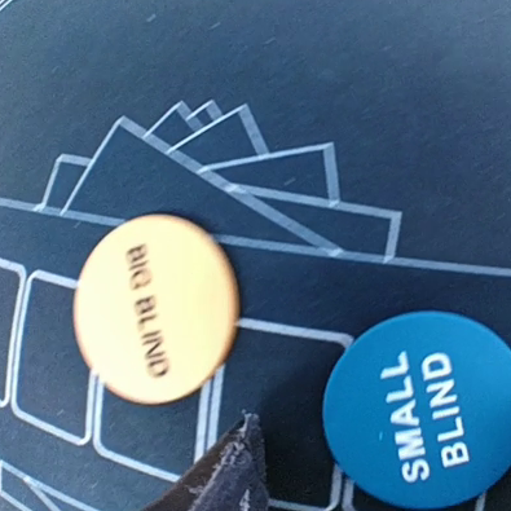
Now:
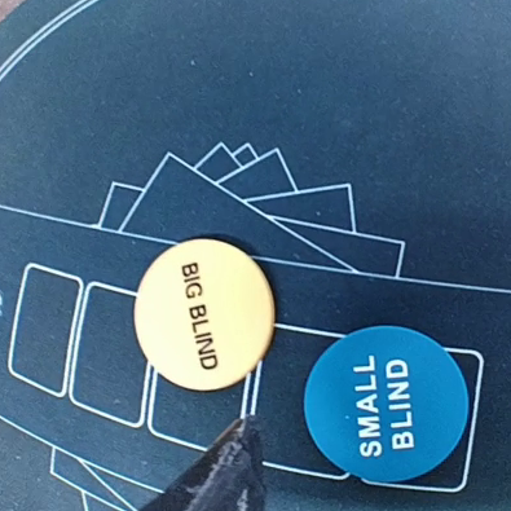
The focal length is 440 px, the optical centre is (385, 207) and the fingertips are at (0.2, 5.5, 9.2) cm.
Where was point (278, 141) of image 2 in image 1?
[245, 97]
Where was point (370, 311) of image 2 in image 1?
[356, 301]
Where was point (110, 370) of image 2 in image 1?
[53, 376]
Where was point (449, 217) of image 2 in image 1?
[453, 183]
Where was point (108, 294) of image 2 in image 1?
[49, 287]
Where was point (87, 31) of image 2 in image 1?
out of view
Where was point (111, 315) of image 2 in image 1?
[53, 310]
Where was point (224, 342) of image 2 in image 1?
[176, 342]
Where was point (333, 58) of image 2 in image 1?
[310, 4]
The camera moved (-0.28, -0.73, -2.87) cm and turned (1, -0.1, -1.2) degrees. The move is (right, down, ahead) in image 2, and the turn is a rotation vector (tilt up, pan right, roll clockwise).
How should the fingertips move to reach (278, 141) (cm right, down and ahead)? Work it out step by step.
Match in image 1: (245, 97)
Lens distortion: too large to triangulate
Depth: about 14.9 cm
Right of the camera = (x - centre x) * depth / focal length = (278 - 385) * 14.9 / 440 = -3.6 cm
Down from the camera = (y - centre y) * depth / focal length = (141 - 207) * 14.9 / 440 = -2.2 cm
From the fingertips = (right, down, depth) - fingertips = (-3.6, -2.2, 14.9) - (0.2, 5.5, 9.2) = (-3.8, -7.7, 5.7) cm
If I closed now, would that point be between the fingertips? no
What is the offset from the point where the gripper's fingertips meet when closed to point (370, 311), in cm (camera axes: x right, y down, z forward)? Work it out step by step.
Match in image 1: (356, 301)
Lens distortion: small
Without the rotation = (356, 301) rotated by (-1, 0.1, 1.2) degrees = (355, 308)
Disparity in x = 355 - 370 = -15 px
Pixels from centre = 355 - 385 = -30 px
Depth = (focal length * move right - pixels from centre * move ahead) / disparity = (440 * (-0.28) - (-30) * (-2.87)) / (-15) = (-123.2 - 86.1) / (-15) = -209.3 / (-15) = 14.0 cm
Right of the camera = (x - centre x) * depth / focal length = (370 - 385) * 14.0 / 440 = -0.5 cm
Down from the camera = (y - centre y) * depth / focal length = (311 - 207) * 14.0 / 440 = 3.3 cm
From the fingertips = (right, down, depth) - fingertips = (-0.5, 3.3, 14.0) - (0.2, 5.5, 9.2) = (-0.7, -2.2, 4.8) cm
If I closed now, would that point be between the fingertips? no
